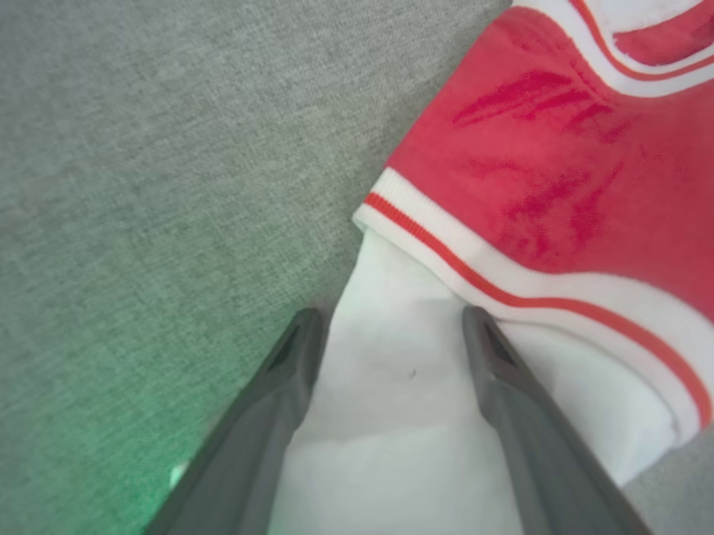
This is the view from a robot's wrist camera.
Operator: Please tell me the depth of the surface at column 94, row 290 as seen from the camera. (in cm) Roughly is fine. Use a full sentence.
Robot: The surface at column 94, row 290 appears at a camera distance of 9 centimetres.
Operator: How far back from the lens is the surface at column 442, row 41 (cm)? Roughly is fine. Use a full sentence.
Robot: The depth of the surface at column 442, row 41 is 12 centimetres.
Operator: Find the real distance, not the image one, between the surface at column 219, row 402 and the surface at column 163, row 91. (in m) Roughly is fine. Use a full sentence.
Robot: The actual distance between the surface at column 219, row 402 and the surface at column 163, row 91 is close to 0.08 metres.
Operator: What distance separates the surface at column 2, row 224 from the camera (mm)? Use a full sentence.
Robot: The camera sees the surface at column 2, row 224 at a depth of 87 millimetres.
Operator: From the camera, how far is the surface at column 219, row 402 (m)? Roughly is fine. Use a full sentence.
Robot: Seen from the camera, the surface at column 219, row 402 lies at a depth of 0.09 metres.
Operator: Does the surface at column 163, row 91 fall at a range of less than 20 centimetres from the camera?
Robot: Yes.
